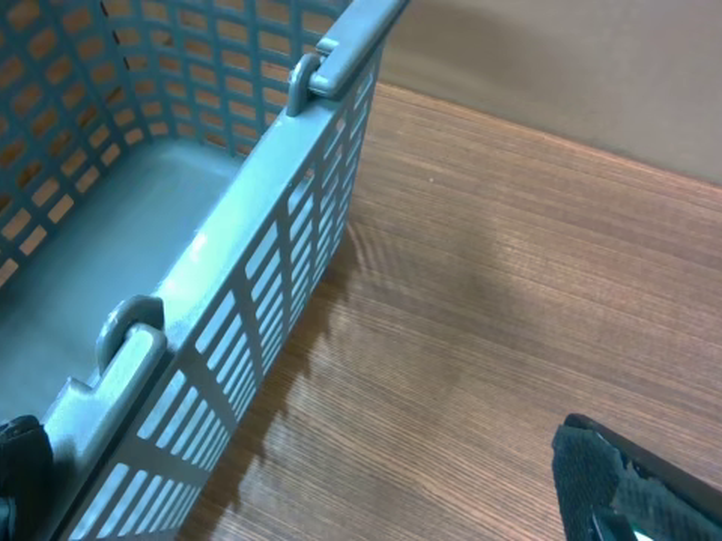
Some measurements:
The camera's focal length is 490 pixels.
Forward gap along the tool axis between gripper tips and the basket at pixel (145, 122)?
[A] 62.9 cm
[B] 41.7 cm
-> B
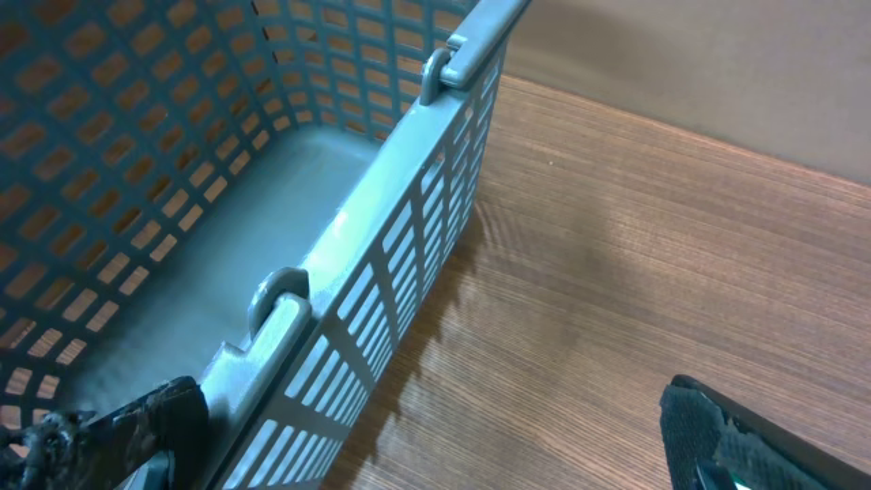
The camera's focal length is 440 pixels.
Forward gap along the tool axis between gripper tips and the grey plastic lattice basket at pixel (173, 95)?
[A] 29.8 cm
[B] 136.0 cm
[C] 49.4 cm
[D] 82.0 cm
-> A
